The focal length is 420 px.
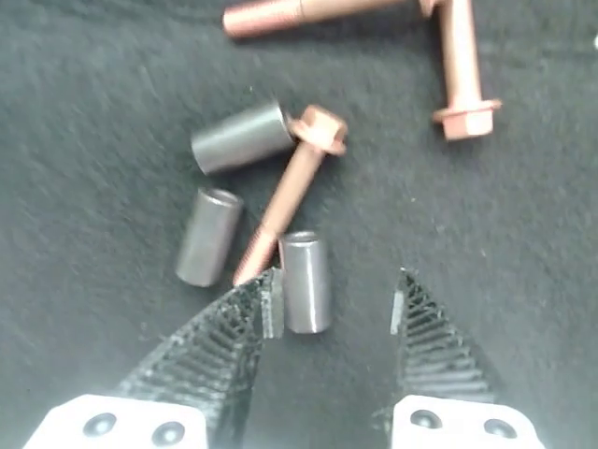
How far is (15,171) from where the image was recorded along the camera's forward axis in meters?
0.21

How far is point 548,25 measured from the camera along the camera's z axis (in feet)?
0.47

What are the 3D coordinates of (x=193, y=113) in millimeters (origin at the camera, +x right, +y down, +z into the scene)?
(-43, -45, 182)

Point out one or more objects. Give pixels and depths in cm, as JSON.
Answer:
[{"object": "dark sleeve", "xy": [306, 282], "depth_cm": 17.3}, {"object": "copper bolt", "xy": [291, 192], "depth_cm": 16.3}]

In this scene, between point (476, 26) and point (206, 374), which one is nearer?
point (206, 374)

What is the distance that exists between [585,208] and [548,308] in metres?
0.04

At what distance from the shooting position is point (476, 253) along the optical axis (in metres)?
0.16

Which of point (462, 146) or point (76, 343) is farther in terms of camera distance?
point (76, 343)

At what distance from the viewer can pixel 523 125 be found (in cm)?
15.1

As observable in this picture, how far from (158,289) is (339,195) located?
100 mm

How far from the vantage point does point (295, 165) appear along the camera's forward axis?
0.524 ft

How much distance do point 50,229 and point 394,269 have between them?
0.17 m

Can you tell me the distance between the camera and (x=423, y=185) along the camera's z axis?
164mm

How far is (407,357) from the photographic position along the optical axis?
94 millimetres

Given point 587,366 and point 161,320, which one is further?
point 161,320

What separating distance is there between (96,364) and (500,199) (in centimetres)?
20.9

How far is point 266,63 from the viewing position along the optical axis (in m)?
0.17

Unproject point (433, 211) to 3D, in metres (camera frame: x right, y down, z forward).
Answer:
(0.054, -0.002, 0.165)
